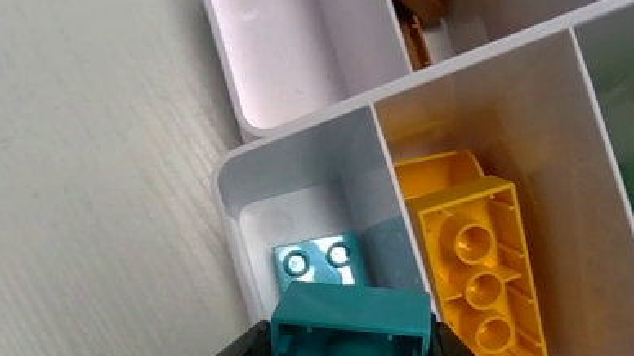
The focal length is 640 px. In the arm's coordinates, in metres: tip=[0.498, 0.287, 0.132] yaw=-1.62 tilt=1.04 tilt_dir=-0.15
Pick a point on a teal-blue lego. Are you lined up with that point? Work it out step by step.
Teal-blue lego: pixel (350, 345)
Where the gripper would land if lowered vertically: (350, 337)
Offset right in the picture ≈ -0.002 m
Offset up in the picture ≈ -0.002 m
Picture right, in the arm's axes = (cos(yaw), sin(yaw)) = (cos(-1.62), sin(-1.62)) = (-0.049, -0.999)
Picture up, in the arm's axes = (-sin(yaw), cos(yaw)) = (0.999, -0.049)
Move = offset right × picture right + offset up × picture up = -0.002 × (-0.049, -0.999) + (-0.002) × (0.999, -0.049) = (-0.002, 0.002) m
Target = tip + move = (0.498, 0.287) + (-0.002, 0.002) = (0.496, 0.289) m
Length of the move = √((-0.002)² + 0.002²) = 0.003 m
Lined up (within 0.02 m)? 0.003 < 0.02, so yes
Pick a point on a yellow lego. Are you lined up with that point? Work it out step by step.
Yellow lego: pixel (469, 224)
Where the gripper would land if lowered vertically: (350, 337)
Offset right in the picture ≈ 0.040 m
Offset up in the picture ≈ 0.036 m
Picture right, in the arm's axes = (cos(yaw), sin(yaw)) = (cos(-1.62), sin(-1.62)) = (-0.049, -0.999)
Picture up, in the arm's axes = (-sin(yaw), cos(yaw)) = (0.999, -0.049)
Move = offset right × picture right + offset up × picture up = 0.040 × (-0.049, -0.999) + 0.036 × (0.999, -0.049) = (0.034, -0.042) m
Target = tip + move = (0.498, 0.287) + (0.034, -0.042) = (0.532, 0.245) m
Length of the move = √(0.034² + (-0.042)²) = 0.054 m
Lined up (within 0.02 m)? 0.054 ≥ 0.02, so no
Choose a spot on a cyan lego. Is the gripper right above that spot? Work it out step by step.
Cyan lego: pixel (324, 260)
Where the gripper would land if lowered vertically: (350, 337)
Offset right in the picture ≈ 0.000 m
Offset up in the picture ≈ 0.031 m
Picture right, in the arm's axes = (cos(yaw), sin(yaw)) = (cos(-1.62), sin(-1.62)) = (-0.049, -0.999)
Picture up, in the arm's axes = (-sin(yaw), cos(yaw)) = (0.999, -0.049)
Move = offset right × picture right + offset up × picture up = 0.000 × (-0.049, -0.999) + 0.031 × (0.999, -0.049) = (0.031, -0.002) m
Target = tip + move = (0.498, 0.287) + (0.031, -0.002) = (0.529, 0.285) m
Length of the move = √(0.031² + (-0.002)²) = 0.031 m
Lined up (within 0.02 m)? 0.031 ≥ 0.02, so no
